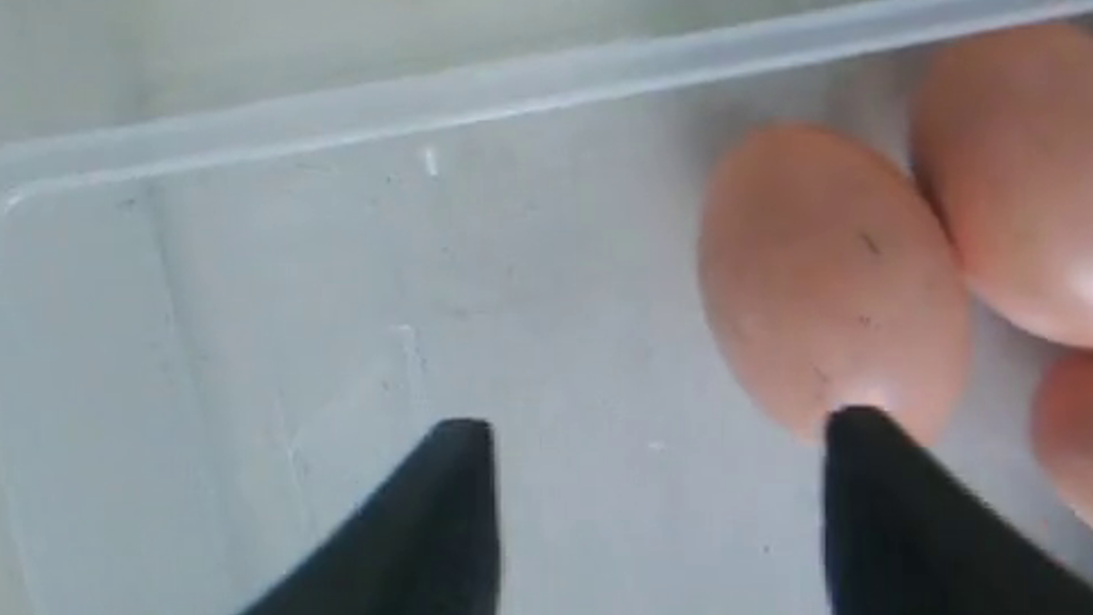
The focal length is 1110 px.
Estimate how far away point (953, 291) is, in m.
0.176
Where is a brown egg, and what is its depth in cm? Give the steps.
Location: (833, 287)
Endpoints: (701, 279), (959, 284)
Size in pixels = sqrt((959 - 701)^2 + (284 - 279)^2) = 258 px
Physical size: about 4.1 cm
Distance = focal length * physical size / size in pixels = 1110 * 4.1 / 258 = 17.6 cm
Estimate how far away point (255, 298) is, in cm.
19.9
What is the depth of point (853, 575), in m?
0.108
